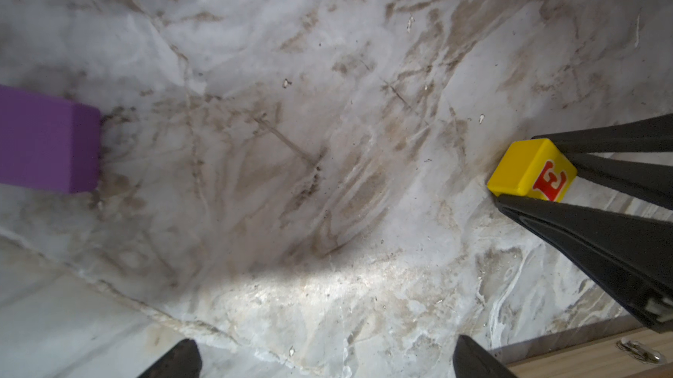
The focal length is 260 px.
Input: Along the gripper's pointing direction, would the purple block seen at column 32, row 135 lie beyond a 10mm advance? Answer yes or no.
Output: yes
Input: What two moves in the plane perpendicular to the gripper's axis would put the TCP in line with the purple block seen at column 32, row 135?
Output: 96mm to the left, then 70mm up
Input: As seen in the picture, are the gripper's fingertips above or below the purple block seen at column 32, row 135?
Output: below
